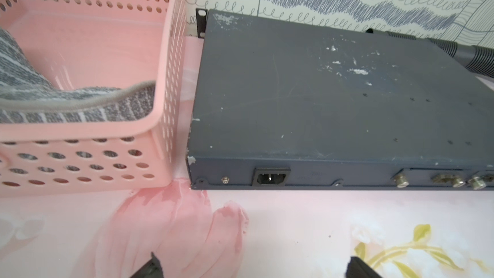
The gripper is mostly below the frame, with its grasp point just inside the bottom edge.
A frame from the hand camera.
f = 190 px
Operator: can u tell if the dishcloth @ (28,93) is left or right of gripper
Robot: left
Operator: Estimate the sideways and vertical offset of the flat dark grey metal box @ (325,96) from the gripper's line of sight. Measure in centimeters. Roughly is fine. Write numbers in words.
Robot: right by eight centimetres, then up by five centimetres
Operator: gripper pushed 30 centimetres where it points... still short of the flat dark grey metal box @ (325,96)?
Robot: nope
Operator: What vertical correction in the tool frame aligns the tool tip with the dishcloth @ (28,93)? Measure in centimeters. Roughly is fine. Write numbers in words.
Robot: up by six centimetres
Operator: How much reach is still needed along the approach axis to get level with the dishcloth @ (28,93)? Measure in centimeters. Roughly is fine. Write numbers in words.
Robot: thirteen centimetres
